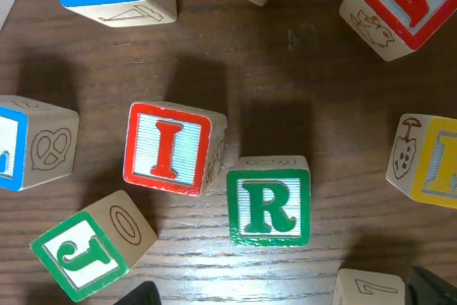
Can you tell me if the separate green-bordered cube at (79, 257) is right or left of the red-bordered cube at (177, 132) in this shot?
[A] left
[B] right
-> A
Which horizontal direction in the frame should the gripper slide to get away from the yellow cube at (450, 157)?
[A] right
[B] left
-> B
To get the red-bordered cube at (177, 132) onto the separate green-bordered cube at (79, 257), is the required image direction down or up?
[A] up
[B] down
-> B
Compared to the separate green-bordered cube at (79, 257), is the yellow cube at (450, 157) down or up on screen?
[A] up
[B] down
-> A
